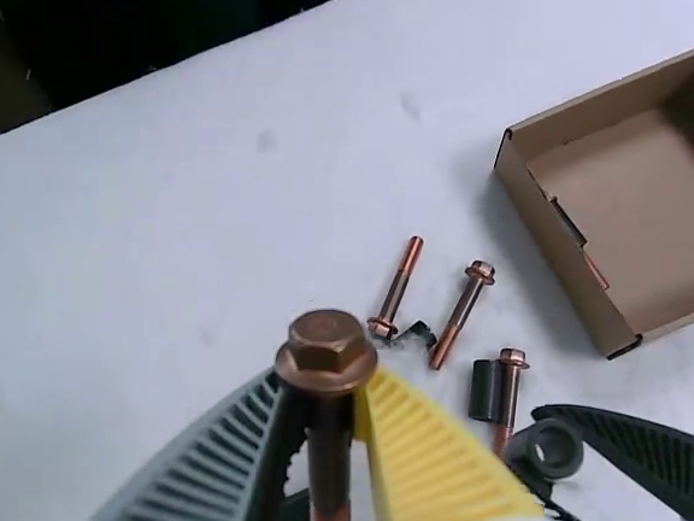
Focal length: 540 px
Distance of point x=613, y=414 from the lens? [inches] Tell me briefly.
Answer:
The camera is separated from point x=613, y=414 by 7.4in.
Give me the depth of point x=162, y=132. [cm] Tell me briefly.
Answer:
Point x=162, y=132 is at a depth of 40.1cm.
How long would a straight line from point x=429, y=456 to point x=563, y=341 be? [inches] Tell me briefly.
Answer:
The actual distance between point x=429, y=456 and point x=563, y=341 is close to 10.7in.
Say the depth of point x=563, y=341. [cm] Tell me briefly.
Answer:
Point x=563, y=341 sits 33.3cm from the camera.
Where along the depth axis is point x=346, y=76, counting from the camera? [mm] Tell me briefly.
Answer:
In camera coordinates, point x=346, y=76 has a depth of 405mm.
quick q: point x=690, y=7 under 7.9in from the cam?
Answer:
No
